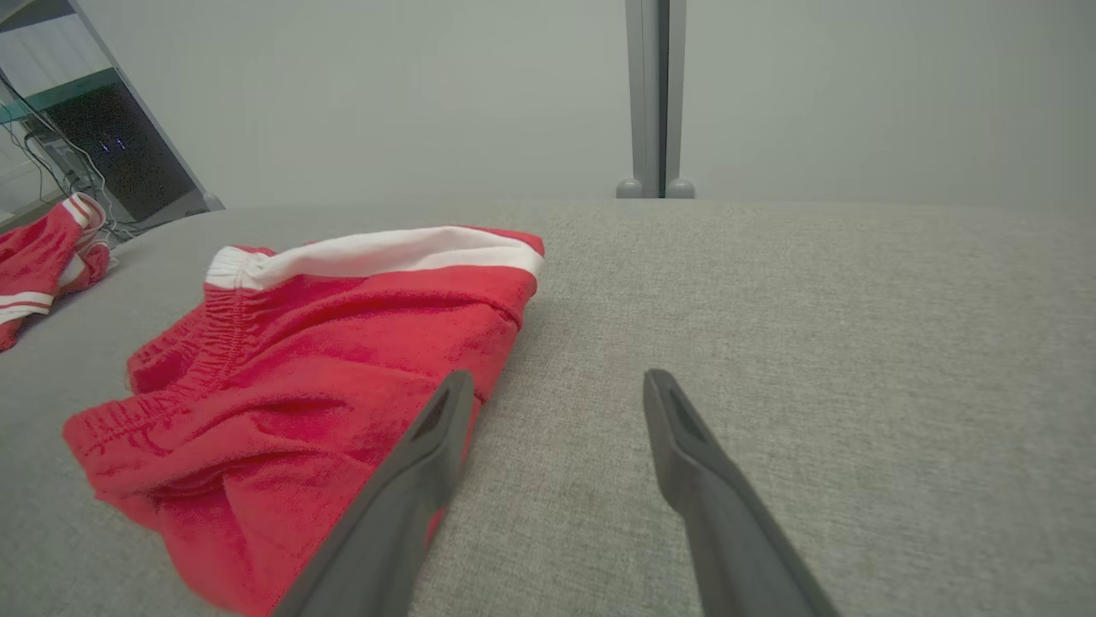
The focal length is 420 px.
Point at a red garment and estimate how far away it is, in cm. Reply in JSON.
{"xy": [287, 380], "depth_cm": 13.8}
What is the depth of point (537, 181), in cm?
67.2
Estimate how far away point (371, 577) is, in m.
0.057
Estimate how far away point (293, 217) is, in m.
0.401
